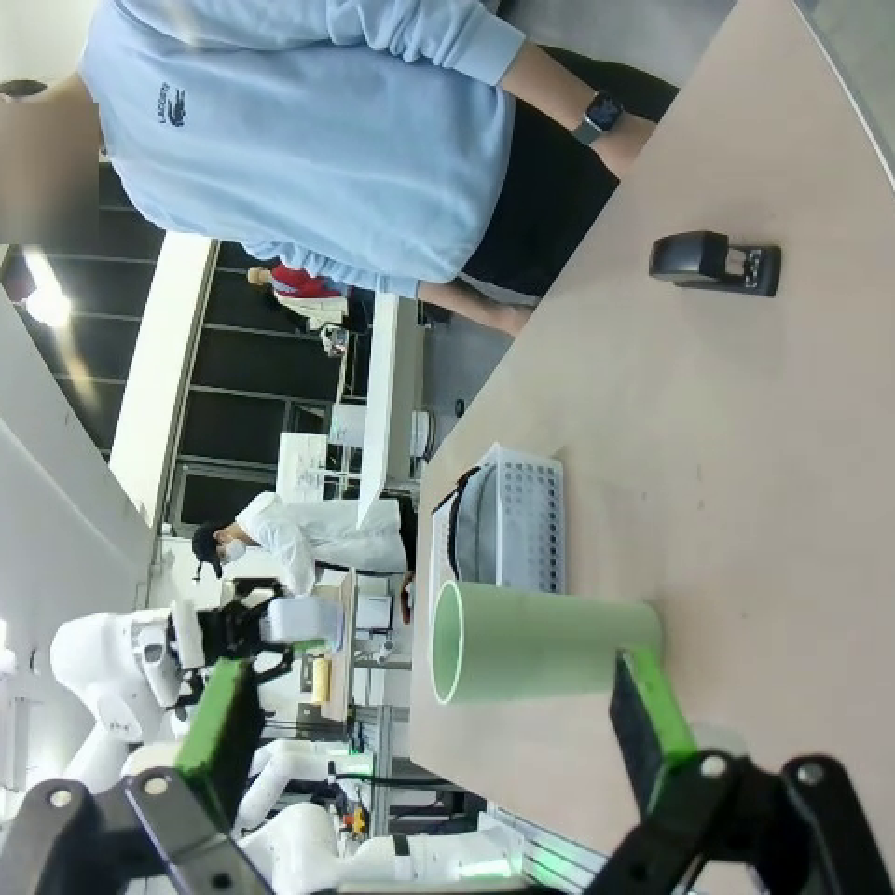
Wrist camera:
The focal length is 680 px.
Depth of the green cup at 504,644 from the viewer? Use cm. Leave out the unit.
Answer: 42.5
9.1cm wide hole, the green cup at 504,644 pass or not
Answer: yes
